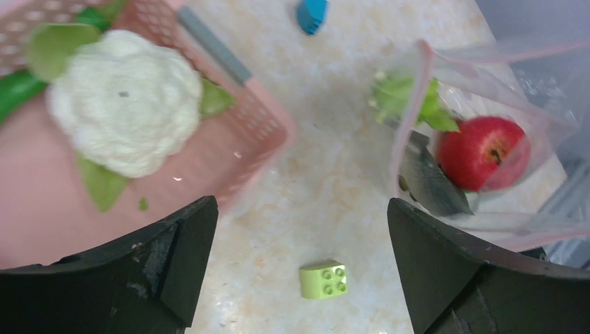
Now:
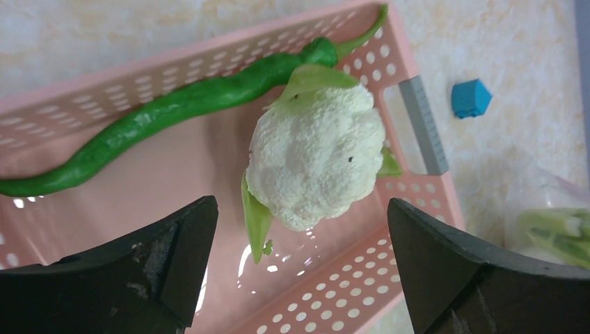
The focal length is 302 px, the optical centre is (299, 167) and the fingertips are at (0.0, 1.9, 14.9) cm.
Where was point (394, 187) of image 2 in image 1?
[241, 114]
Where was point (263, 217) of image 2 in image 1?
[113, 177]
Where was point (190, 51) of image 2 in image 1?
out of view
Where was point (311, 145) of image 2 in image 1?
[84, 95]
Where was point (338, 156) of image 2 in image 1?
[112, 96]
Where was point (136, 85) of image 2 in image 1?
out of view
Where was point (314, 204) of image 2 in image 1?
[120, 144]
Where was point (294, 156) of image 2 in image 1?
[77, 109]
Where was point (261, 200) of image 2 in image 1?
[92, 160]
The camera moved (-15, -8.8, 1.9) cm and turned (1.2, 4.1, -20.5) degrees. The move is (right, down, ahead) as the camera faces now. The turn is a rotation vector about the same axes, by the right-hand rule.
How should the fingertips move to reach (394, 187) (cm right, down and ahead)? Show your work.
Match in image 1: (241, 114)
Lens distortion: small
Without the rotation = (241, 114) rotated by (-1.2, -4.1, 20.5) degrees = (241, 99)
Shift in x = 241 - 394 = -153 px
Pixels from centre = 241 - 299 = -58 px
Depth = (focal length * move right - pixels from centre * move ahead) / shift = (302 * (-15) - (-58) * 1.9) / (-153) = (-4530 - (-110.2)) / (-153) = -4419.8 / (-153) = 28.9 cm
Right of the camera = (x - centre x) * depth / focal length = (394 - 299) * 28.9 / 302 = 9.1 cm
Down from the camera = (y - centre y) * depth / focal length = (187 - 167) * 28.9 / 302 = 1.9 cm
Offset = (right, down, depth) - fingertips = (9.1, 1.9, 28.9) - (0.0, 1.9, 14.9) = (9.1, 0.0, 14.0) cm
Would closing now pinch that exact spot? no
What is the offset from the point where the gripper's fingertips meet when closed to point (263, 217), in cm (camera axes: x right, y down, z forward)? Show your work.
Match in image 1: (113, 177)
Lens distortion: small
Without the rotation = (113, 177) rotated by (-1.2, -4.1, 20.5) degrees = (90, 111)
Shift in x = 90 - 263 = -173 px
Pixels from centre = 90 - 299 = -209 px
Depth = (focal length * move right - pixels from centre * move ahead) / shift = (302 * (-15) - (-209) * 1.9) / (-173) = (-4530 - (-397.1)) / (-173) = -4132.9 / (-173) = 23.9 cm
Right of the camera = (x - centre x) * depth / focal length = (263 - 299) * 23.9 / 302 = -2.8 cm
Down from the camera = (y - centre y) * depth / focal length = (217 - 167) * 23.9 / 302 = 4.0 cm
Offset = (right, down, depth) - fingertips = (-2.8, 4.0, 23.9) - (0.0, 1.9, 14.9) = (-2.8, 2.1, 9.0) cm
Would closing now pinch that exact spot? no
